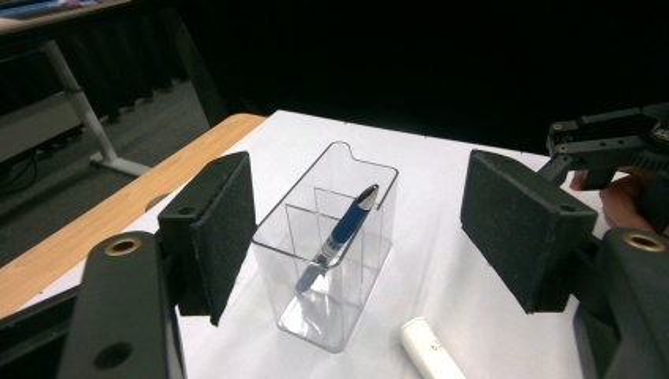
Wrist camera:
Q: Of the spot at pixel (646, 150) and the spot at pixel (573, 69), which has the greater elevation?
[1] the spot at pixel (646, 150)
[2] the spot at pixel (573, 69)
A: 1
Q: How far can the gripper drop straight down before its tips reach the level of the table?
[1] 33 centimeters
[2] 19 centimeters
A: 2
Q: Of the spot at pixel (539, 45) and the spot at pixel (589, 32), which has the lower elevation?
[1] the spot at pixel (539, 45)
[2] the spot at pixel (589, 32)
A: 1
